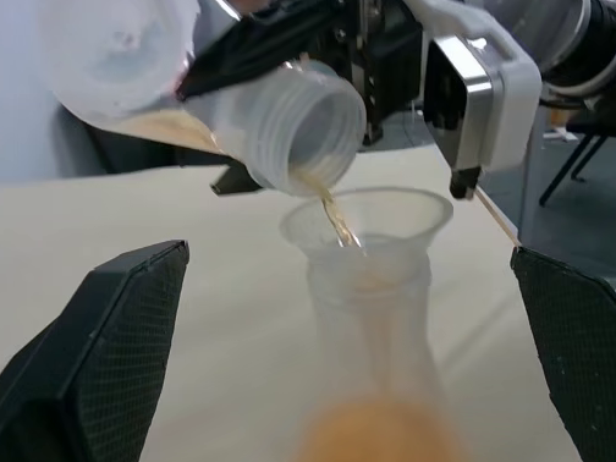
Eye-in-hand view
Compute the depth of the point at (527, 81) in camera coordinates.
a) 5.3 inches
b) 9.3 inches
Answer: a) 5.3 inches
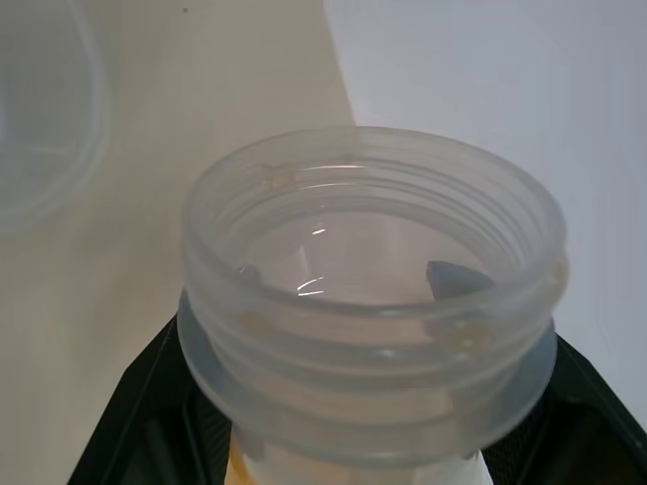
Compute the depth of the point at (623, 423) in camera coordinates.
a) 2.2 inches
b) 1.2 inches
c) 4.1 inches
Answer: a) 2.2 inches
